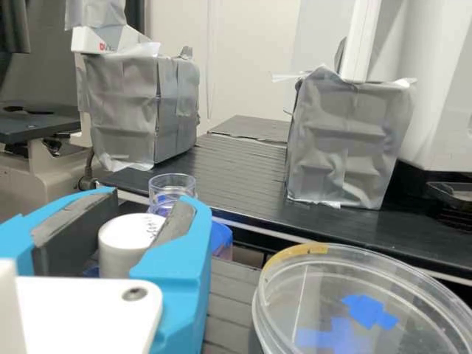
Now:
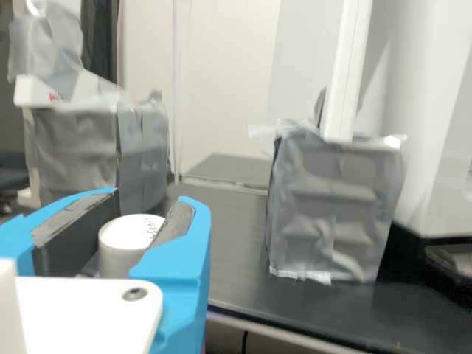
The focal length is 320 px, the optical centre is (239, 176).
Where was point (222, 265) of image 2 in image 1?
[247, 193]
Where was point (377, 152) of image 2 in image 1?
[388, 91]
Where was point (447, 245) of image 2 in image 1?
[448, 182]
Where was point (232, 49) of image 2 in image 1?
[257, 11]
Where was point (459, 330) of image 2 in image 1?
[449, 244]
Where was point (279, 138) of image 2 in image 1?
[300, 80]
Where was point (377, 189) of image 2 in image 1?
[386, 126]
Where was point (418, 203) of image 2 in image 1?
[423, 141]
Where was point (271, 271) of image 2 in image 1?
[288, 198]
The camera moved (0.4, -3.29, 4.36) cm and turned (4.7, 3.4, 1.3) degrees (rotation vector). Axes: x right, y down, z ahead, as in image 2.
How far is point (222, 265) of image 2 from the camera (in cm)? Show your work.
Match in image 1: (247, 193)
Lens distortion: small
Corrected for the turn = (247, 193) rotated by (-4.7, -3.4, -1.3) degrees = (229, 220)
Parallax in y = 220 - 265 = -45 px
Pixels from centre = 220 - 176 = 44 px
Depth = (focal length * move down - pixels from centre * move ahead) / parallax = (320 * (-3.29) - 44 * 4.36) / (-45) = (-1052.8 - 191.84) / (-45) = -1244.64 / (-45) = 27.7 cm
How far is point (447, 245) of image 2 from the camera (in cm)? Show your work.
Match in image 1: (448, 182)
Lens distortion: small
Corrected for the turn = (448, 182) rotated by (-4.7, -3.4, -1.3) degrees = (423, 203)
Parallax in y = 203 - 245 = -42 px
Pixels from centre = 203 - 176 = 27 px
Depth = (focal length * move down - pixels from centre * move ahead) / parallax = (320 * (-3.29) - 27 * 4.36) / (-42) = (-1052.8 - 117.72) / (-42) = -1170.52 / (-42) = 27.9 cm
